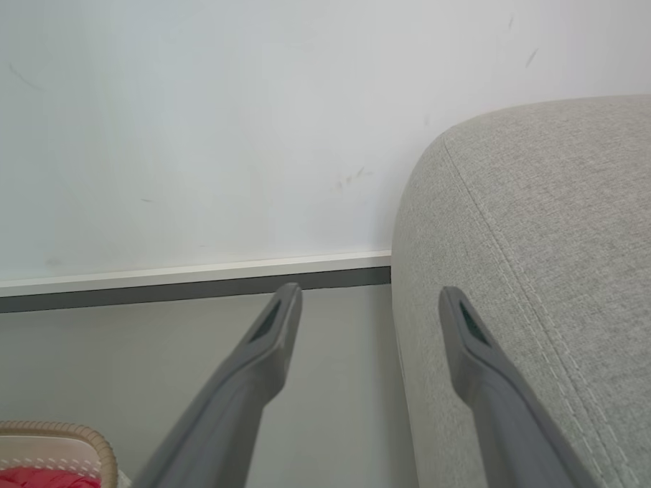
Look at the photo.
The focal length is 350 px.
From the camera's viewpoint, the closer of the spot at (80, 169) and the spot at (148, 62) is the spot at (148, 62).
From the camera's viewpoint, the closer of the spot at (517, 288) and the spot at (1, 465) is the spot at (517, 288).
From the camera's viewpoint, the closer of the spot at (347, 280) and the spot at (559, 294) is the spot at (559, 294).
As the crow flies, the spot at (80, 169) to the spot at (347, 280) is 0.40 meters.
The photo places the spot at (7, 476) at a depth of 0.33 meters.
